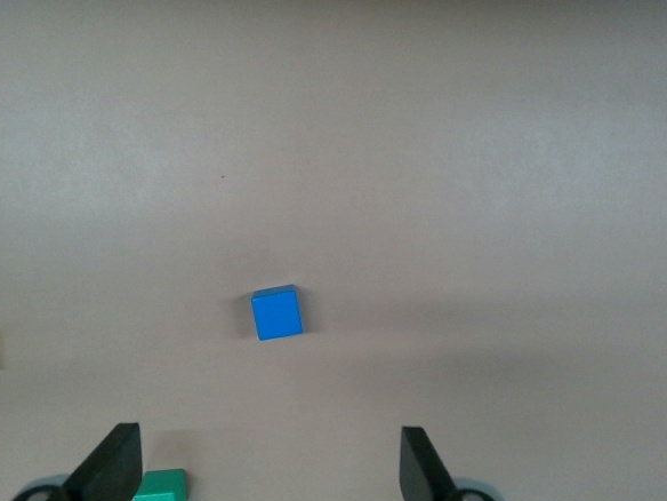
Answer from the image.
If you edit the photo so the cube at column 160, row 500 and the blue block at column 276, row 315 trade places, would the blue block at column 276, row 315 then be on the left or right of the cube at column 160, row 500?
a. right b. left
b. left

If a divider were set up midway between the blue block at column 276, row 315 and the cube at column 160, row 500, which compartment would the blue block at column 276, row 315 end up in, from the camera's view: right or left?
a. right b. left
a. right

